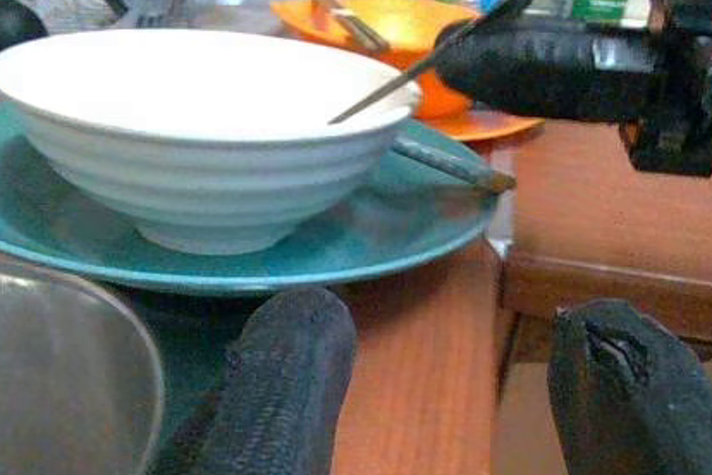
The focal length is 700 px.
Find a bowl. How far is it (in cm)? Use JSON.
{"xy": [226, 155], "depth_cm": 21.0}
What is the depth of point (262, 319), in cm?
9.1
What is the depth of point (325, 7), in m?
0.487
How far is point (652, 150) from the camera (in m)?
0.246
